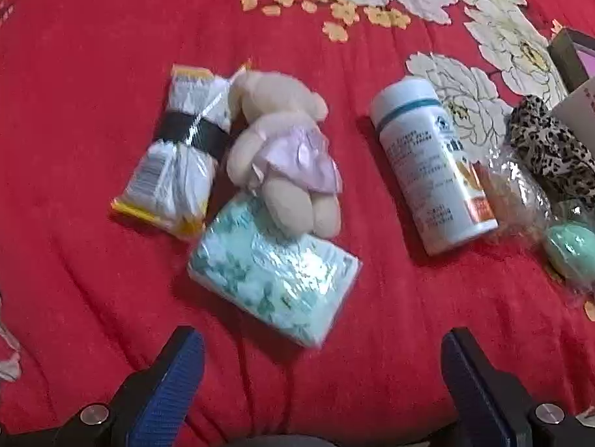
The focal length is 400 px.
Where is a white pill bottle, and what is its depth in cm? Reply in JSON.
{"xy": [432, 165], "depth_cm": 23.3}
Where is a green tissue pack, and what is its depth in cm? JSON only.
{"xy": [272, 269], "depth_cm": 19.3}
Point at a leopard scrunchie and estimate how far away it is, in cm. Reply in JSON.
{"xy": [552, 154], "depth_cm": 26.4}
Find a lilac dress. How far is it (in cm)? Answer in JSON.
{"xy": [282, 154], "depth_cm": 19.3}
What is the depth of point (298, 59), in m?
0.28
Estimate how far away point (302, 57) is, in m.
0.28
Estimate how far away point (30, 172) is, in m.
0.19
